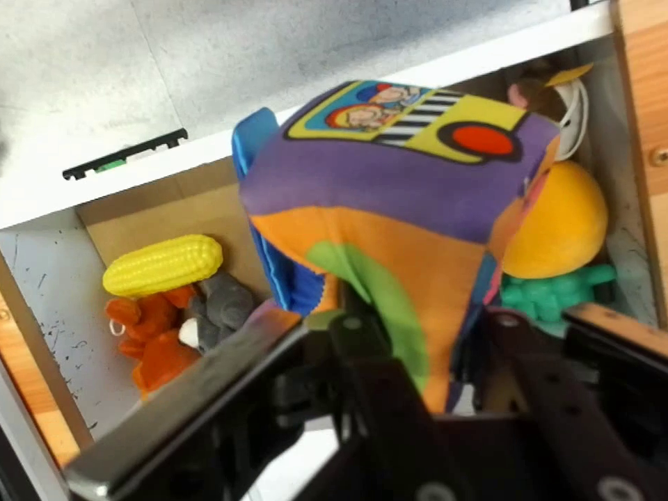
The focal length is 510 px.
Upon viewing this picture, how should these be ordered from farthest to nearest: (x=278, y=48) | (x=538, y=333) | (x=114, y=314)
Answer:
(x=278, y=48)
(x=114, y=314)
(x=538, y=333)

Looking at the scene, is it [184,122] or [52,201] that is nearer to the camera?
[52,201]

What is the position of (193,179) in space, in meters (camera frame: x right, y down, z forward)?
(-0.093, -0.047, 0.337)

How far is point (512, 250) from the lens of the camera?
0.26 metres

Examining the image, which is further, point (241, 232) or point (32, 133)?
point (32, 133)

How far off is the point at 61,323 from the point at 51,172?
2.430 feet

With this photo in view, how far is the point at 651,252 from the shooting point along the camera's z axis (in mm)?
217

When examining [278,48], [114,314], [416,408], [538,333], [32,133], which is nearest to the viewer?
[416,408]

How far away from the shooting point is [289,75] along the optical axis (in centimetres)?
77.9

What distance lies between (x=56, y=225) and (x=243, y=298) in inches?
5.30

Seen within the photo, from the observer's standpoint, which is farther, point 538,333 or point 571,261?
point 571,261

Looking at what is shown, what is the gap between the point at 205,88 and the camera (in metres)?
0.82

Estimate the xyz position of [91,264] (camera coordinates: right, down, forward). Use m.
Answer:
(-0.172, 0.010, 0.360)

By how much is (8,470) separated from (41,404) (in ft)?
0.15

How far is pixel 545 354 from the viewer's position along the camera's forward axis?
0.11 m

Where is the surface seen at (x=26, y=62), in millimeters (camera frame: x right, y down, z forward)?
(-532, -324, 874)

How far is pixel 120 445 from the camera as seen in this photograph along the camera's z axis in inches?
3.29

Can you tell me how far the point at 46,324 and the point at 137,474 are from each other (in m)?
0.28

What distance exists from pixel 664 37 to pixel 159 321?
0.31 metres

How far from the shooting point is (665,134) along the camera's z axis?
19.6 centimetres

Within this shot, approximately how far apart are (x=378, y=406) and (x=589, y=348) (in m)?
0.06

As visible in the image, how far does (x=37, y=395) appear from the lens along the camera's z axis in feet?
1.02

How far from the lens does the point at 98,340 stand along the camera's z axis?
350mm
